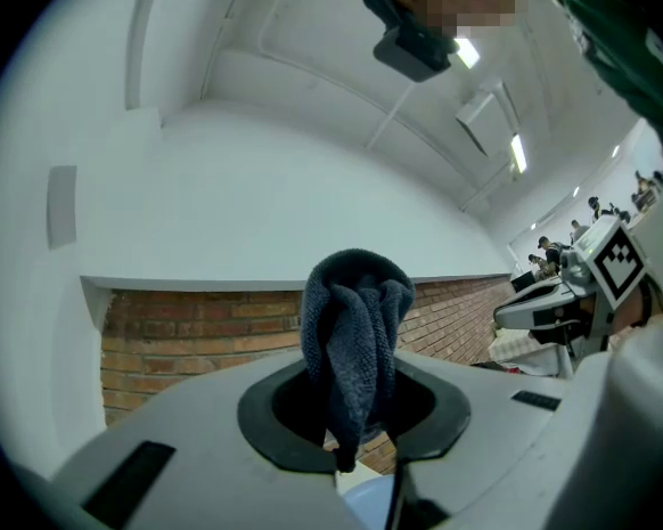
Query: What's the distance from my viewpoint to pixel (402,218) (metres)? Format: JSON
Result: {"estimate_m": 1.127}
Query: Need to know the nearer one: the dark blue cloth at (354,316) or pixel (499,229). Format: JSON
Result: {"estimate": "dark blue cloth at (354,316)"}
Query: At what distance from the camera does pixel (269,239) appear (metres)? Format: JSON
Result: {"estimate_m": 0.586}
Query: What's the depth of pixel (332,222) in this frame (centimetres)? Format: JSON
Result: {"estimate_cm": 77.3}
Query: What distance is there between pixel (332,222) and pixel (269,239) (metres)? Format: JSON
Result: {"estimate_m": 0.307}
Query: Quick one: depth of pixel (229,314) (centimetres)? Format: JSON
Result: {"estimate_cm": 54.7}
